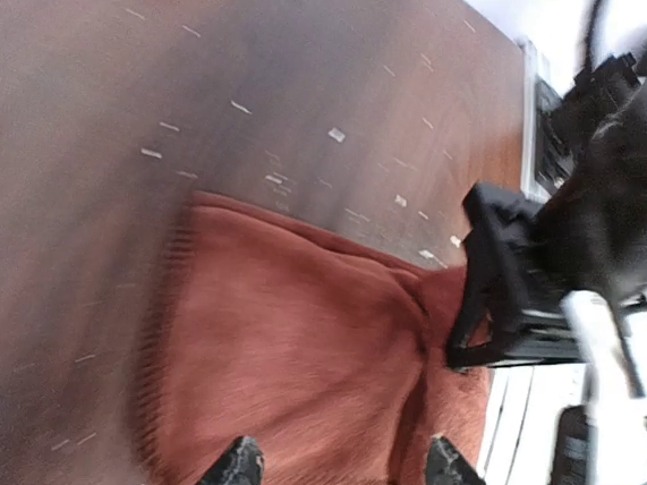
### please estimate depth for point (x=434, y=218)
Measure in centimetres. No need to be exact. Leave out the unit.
28

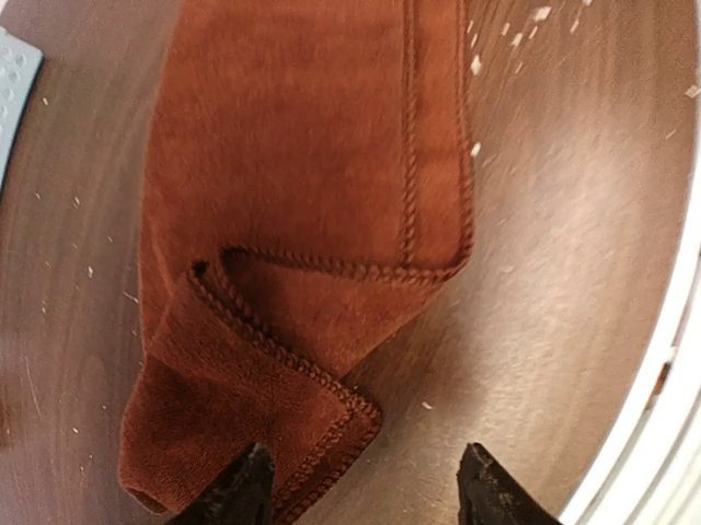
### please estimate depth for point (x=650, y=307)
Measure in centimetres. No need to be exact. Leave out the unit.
12

